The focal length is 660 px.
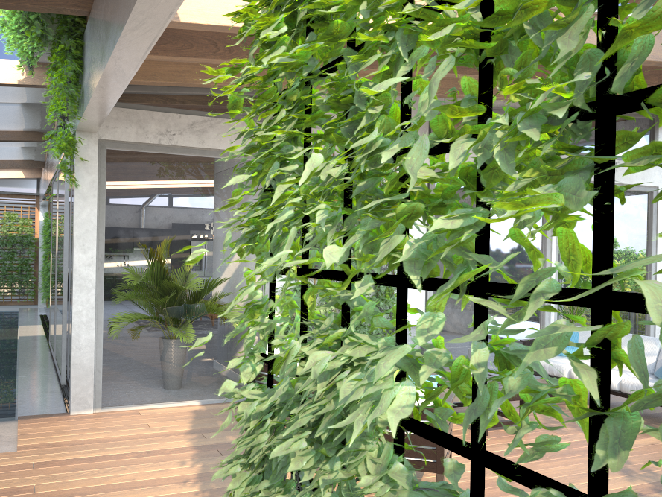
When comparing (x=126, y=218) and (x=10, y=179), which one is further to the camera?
(x=10, y=179)

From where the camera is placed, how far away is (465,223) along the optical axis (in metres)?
0.83

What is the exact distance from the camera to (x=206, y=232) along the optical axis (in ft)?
22.5

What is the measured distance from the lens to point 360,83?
1.13 m

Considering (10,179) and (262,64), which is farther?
(10,179)

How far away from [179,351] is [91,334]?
892 mm

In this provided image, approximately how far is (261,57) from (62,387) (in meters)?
7.20

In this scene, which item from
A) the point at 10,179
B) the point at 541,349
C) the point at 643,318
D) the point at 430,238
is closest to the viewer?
the point at 541,349

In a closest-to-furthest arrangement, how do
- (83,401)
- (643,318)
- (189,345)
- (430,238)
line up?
(430,238) < (83,401) < (189,345) < (643,318)

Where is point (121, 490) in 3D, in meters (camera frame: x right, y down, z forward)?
(-1.38, 1.59, 4.31)

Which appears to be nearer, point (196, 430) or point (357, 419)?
point (357, 419)

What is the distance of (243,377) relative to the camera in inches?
66.3

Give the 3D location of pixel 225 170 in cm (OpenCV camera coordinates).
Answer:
(-111, -82, 695)

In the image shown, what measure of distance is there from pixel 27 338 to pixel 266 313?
1138 cm

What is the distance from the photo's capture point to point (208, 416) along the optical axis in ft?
20.7

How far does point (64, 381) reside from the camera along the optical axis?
303 inches

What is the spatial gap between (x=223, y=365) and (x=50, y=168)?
6.62m

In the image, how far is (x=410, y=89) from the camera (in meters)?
1.06

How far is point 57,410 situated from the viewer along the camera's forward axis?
6.53 m

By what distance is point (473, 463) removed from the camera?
0.88 metres

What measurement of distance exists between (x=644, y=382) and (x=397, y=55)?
2.08 ft

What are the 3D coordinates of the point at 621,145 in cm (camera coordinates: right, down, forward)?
(31, -11, 72)

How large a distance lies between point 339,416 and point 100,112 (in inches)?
191
